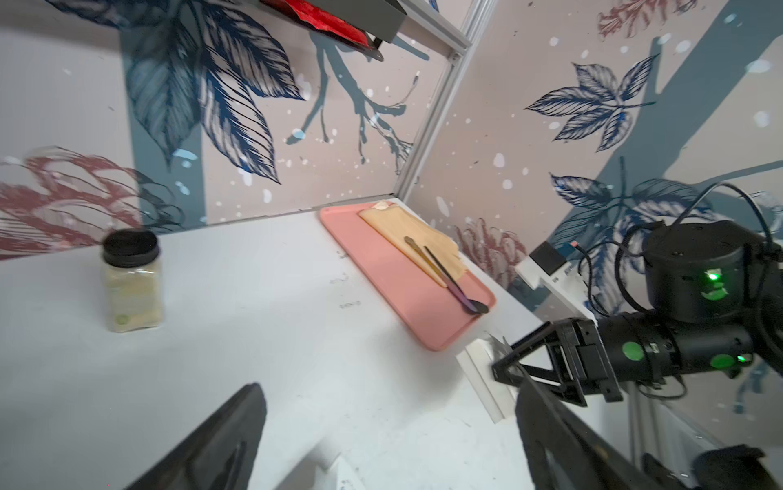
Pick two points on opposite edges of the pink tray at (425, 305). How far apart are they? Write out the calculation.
True size ~ 38.1 cm
Opposite edges: (337, 206), (457, 338)
Size in pixels = sqrt((457 - 337)**2 + (338 - 206)**2) = 178 px
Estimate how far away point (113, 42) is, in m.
0.30
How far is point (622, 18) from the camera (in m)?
0.52
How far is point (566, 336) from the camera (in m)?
0.25
